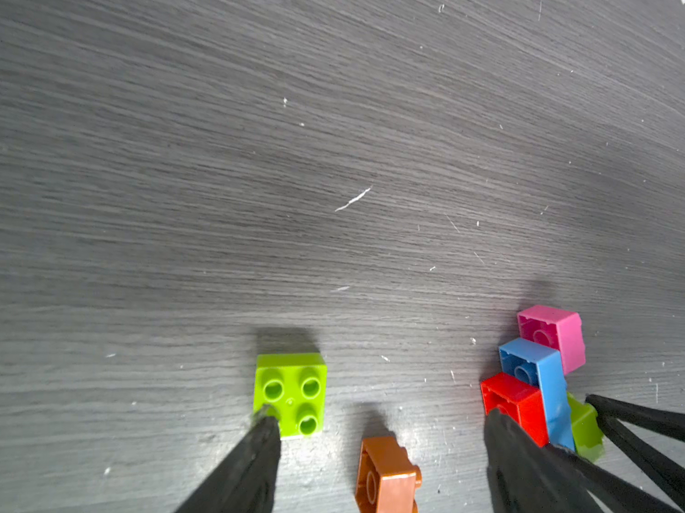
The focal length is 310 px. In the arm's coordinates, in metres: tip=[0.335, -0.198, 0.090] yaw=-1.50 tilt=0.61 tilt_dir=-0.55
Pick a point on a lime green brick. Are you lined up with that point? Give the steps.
Lime green brick: at (290, 376)
Spot straight below the gripper: (324, 367)
Gap right in the picture ≈ -0.021 m
Gap up in the picture ≈ 0.004 m
Picture right, in the arm's axes = (cos(yaw), sin(yaw)) = (cos(-1.50), sin(-1.50)) = (0.071, -0.997)
Picture up, in the arm's axes = (-sin(yaw), cos(yaw)) = (0.997, 0.071)
Move = gap right · picture right + gap up · picture up = -0.021 · (0.071, -0.997) + 0.004 · (0.997, 0.071) = (0.002, 0.021) m
New position = tip + move = (0.335, -0.198) + (0.002, 0.021) = (0.337, -0.177) m
Length of the move = √(0.002² + 0.021²) = 0.021 m
Lined up (within 0.02 m)? 0.021 ≥ 0.02, so no
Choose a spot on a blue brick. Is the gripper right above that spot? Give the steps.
Blue brick: at (531, 361)
Spot straight below the gripper: (324, 367)
Gap right in the picture ≈ 0.111 m
Gap up in the picture ≈ -0.001 m
Picture right, in the arm's axes = (cos(yaw), sin(yaw)) = (cos(-1.50), sin(-1.50)) = (0.071, -0.997)
Picture up, in the arm's axes = (-sin(yaw), cos(yaw)) = (0.997, 0.071)
Move = gap right · picture right + gap up · picture up = 0.111 · (0.071, -0.997) + (-0.001) · (0.997, 0.071) = (0.007, -0.111) m
New position = tip + move = (0.335, -0.198) + (0.007, -0.111) = (0.342, -0.309) m
Length of the move = √(0.007² + (-0.111)²) = 0.111 m
Lined up (within 0.02 m)? 0.111 ≥ 0.02, so no
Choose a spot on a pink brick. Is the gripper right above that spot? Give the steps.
Pink brick: at (550, 326)
Spot straight below the gripper: (324, 367)
Gap right in the picture ≈ 0.130 m
Gap up in the picture ≈ 0.016 m
Picture right, in the arm's axes = (cos(yaw), sin(yaw)) = (cos(-1.50), sin(-1.50)) = (0.071, -0.997)
Picture up, in the arm's axes = (-sin(yaw), cos(yaw)) = (0.997, 0.071)
Move = gap right · picture right + gap up · picture up = 0.130 · (0.071, -0.997) + 0.016 · (0.997, 0.071) = (0.025, -0.128) m
New position = tip + move = (0.335, -0.198) + (0.025, -0.128) = (0.360, -0.326) m
Length of the move = √(0.025² + (-0.128)²) = 0.130 m
Lined up (within 0.02 m)? 0.130 ≥ 0.02, so no
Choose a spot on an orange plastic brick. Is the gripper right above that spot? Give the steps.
Orange plastic brick: at (387, 481)
Spot straight below the gripper: (324, 367)
Gap right in the picture ≈ 0.022 m
Gap up in the picture ≈ -0.043 m
Picture right, in the arm's axes = (cos(yaw), sin(yaw)) = (cos(-1.50), sin(-1.50)) = (0.071, -0.997)
Picture up, in the arm's axes = (-sin(yaw), cos(yaw)) = (0.997, 0.071)
Move = gap right · picture right + gap up · picture up = 0.022 · (0.071, -0.997) + (-0.043) · (0.997, 0.071) = (-0.041, -0.025) m
New position = tip + move = (0.335, -0.198) + (-0.041, -0.025) = (0.294, -0.223) m
Length of the move = √((-0.041)² + (-0.025)²) = 0.048 m
Lined up (within 0.02 m)? 0.048 ≥ 0.02, so no
